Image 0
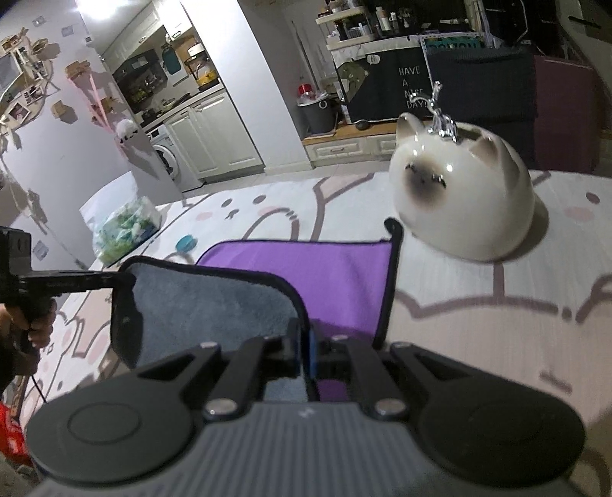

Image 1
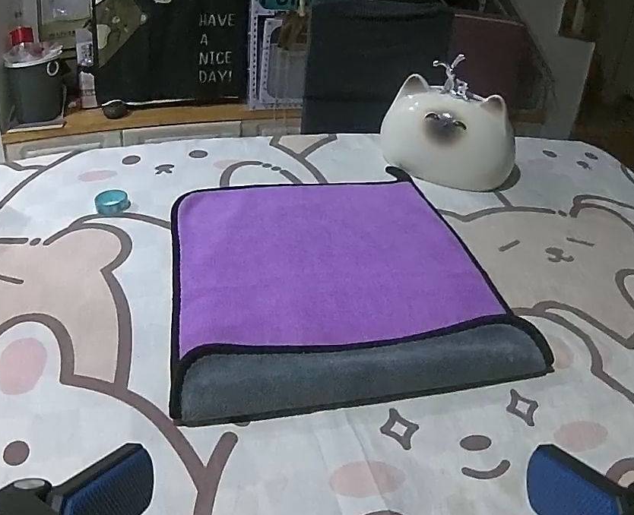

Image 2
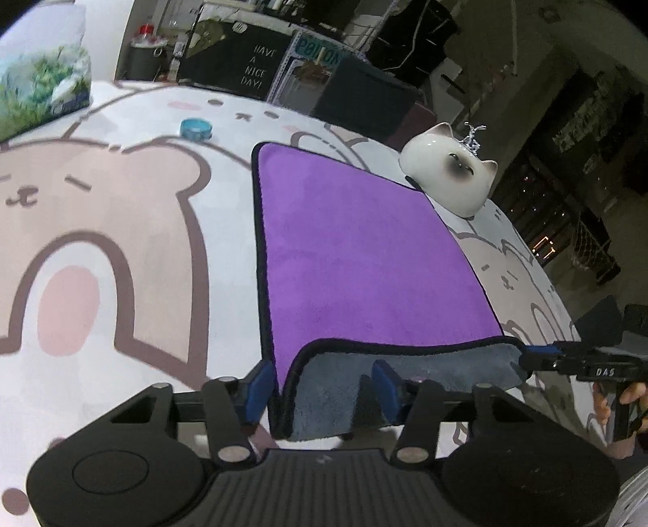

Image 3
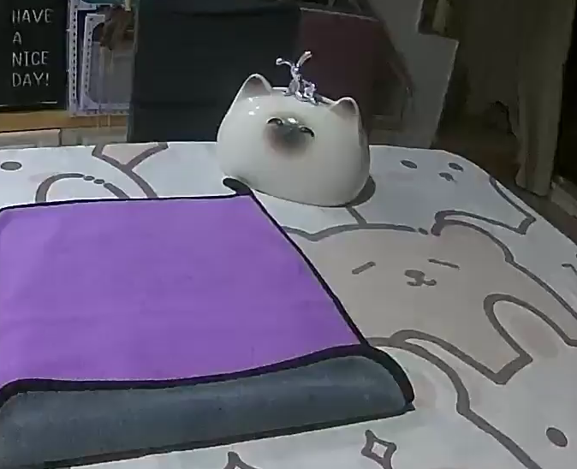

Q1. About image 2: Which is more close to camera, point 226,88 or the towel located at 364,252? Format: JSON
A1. {"value": "towel located at 364,252"}

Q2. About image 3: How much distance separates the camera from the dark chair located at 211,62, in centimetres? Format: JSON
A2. {"value_cm": 140.8}

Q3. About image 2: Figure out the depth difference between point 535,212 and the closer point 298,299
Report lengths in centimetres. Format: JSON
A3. {"value_cm": 209.1}

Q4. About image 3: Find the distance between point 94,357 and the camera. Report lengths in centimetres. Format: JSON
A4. {"value_cm": 43.0}

